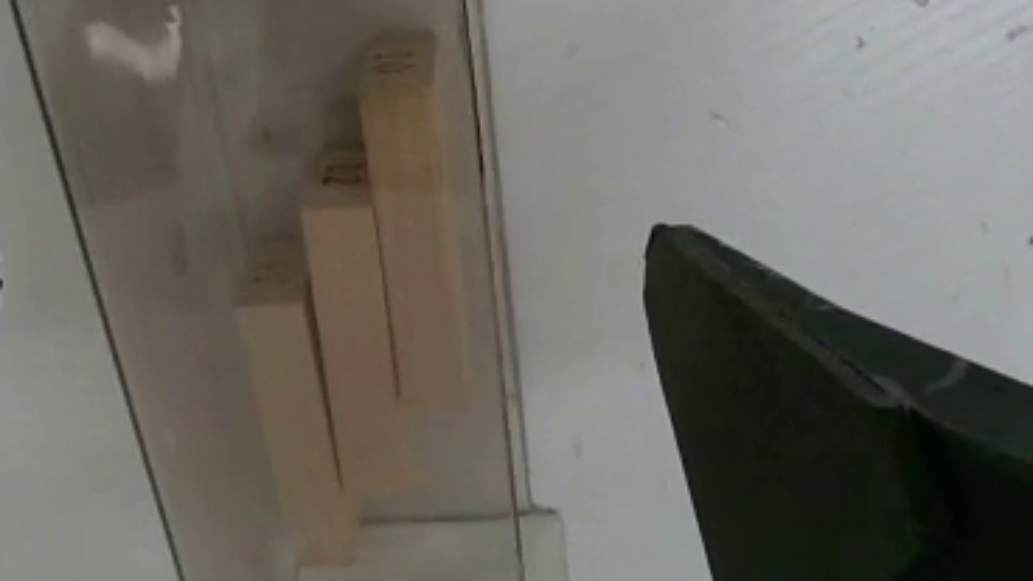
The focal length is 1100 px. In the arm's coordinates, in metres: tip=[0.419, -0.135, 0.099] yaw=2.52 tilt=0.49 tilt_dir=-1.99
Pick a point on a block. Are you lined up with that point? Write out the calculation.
Block: pixel (335, 206)
Going straight down, the gripper lands at: (357, 87)
Error right in the picture ~ -0.004 m
Error up in the picture ~ -0.024 m
Picture right, in the arm's axes = (cos(yaw), sin(yaw)) = (cos(2.52), sin(2.52)) = (-0.813, 0.582)
Picture up, in the arm's axes = (-sin(yaw), cos(yaw)) = (-0.582, -0.813)
Move = error right * picture right + error up * picture up = -0.004 * (-0.813, 0.582) + (-0.024) * (-0.582, -0.813) = (0.017, 0.017) m
New position = tip + move = (0.419, -0.135) + (0.017, 0.017) = (0.436, -0.118) m
Distance to move = sqrt(0.017**2 + 0.017**2) = 0.024 m
Lined up (within 0.02 m)? 0.024 >= 0.02, so no
